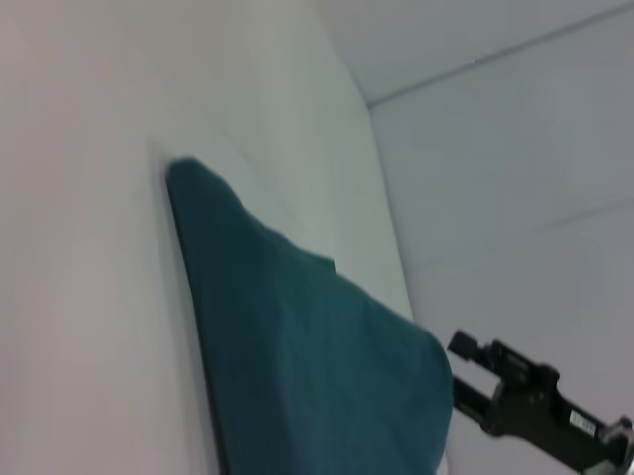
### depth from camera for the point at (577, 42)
around 105.2 centimetres

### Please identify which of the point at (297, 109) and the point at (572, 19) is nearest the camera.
the point at (297, 109)

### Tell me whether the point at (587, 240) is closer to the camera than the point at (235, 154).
no

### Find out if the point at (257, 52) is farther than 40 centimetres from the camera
yes

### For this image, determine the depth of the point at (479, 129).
around 106.5 centimetres

